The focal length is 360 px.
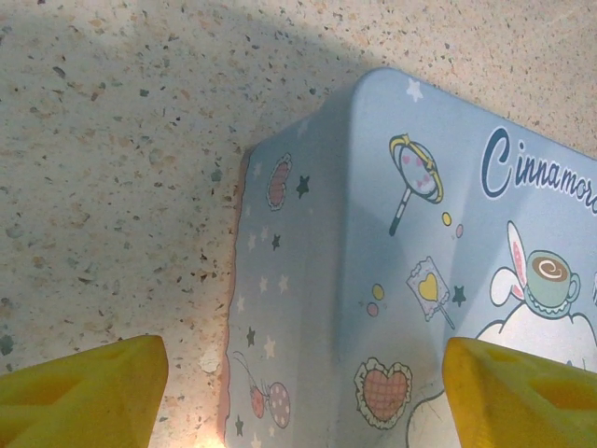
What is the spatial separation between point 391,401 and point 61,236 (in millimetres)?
109

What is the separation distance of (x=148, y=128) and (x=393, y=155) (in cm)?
8.9

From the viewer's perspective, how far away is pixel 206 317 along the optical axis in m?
0.14

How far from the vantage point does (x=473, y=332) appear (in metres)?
0.10

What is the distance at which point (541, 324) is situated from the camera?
0.397 feet

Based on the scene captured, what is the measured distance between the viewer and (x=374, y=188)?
0.09 meters

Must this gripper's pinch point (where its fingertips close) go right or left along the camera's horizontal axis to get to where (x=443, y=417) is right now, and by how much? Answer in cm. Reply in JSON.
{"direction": "right", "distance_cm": 3.7}

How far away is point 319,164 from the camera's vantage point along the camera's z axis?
3.67 inches

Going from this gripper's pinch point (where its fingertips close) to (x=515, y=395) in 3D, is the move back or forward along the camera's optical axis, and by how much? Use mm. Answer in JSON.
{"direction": "back", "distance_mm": 29}

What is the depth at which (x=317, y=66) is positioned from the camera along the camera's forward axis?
6.68 inches

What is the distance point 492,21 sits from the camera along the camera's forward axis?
9.76 inches

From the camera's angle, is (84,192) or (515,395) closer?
(515,395)

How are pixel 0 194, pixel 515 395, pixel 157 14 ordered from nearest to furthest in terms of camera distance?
pixel 515 395 < pixel 0 194 < pixel 157 14

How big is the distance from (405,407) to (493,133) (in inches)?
3.28

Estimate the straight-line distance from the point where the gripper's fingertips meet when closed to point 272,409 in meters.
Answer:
0.02

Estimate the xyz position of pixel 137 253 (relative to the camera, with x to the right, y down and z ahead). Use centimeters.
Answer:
(-5.6, 1.0, 12.7)

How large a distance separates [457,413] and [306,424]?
0.119 feet

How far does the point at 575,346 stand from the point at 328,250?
113 millimetres

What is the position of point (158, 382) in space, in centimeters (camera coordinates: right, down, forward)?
(-3.5, 3.9, 8.9)

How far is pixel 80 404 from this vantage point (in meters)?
0.06

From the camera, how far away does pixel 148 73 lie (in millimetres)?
131

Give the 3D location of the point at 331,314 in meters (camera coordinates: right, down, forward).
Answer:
(0.007, 0.020, 0.082)

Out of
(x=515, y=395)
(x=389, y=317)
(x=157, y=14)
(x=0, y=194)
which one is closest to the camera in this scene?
(x=515, y=395)

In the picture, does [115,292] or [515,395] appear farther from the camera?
[115,292]

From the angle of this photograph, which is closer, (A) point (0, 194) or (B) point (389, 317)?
(B) point (389, 317)

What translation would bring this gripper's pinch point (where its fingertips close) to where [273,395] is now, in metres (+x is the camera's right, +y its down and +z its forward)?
(-0.008, 0.014, 0.009)
